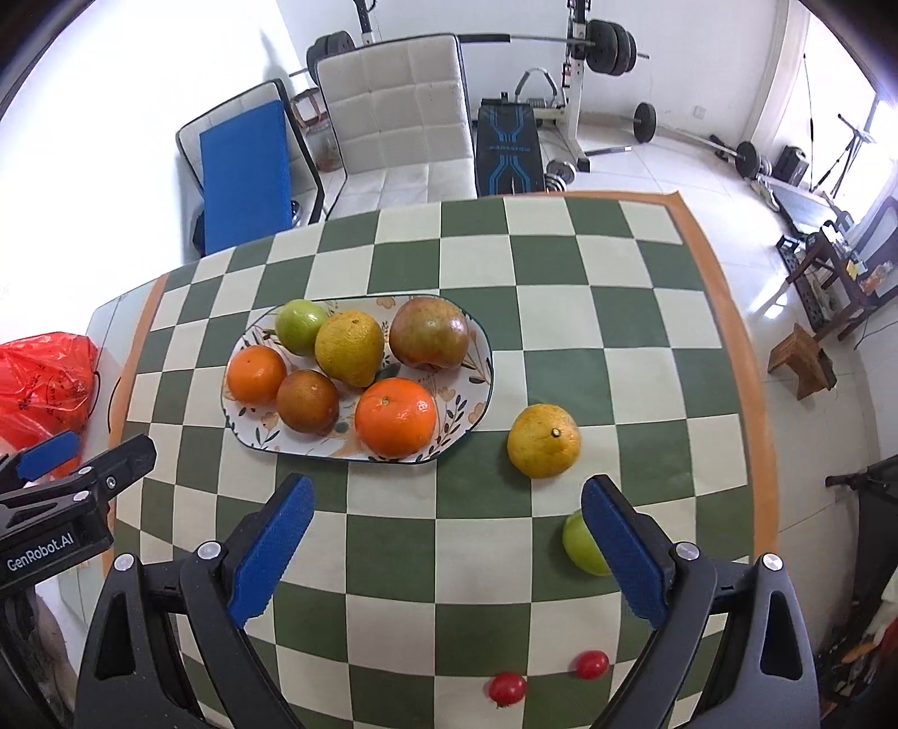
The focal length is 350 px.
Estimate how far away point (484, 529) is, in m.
0.26
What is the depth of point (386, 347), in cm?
32.4
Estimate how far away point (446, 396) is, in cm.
30.0
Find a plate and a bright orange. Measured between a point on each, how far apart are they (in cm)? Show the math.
Plate: pixel (463, 391), depth ≈ 29.6 cm
Bright orange: pixel (394, 414), depth ≈ 24.7 cm
Offset across the image ≈ 5.4 cm
Depth offset = 29.6 − 24.7 = 4.9 cm
Distance = √(offset across the image² + depth offset²) = √(5.4² + 4.9²) = 7.3 cm
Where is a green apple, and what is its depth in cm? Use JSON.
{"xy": [578, 543], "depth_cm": 22.1}
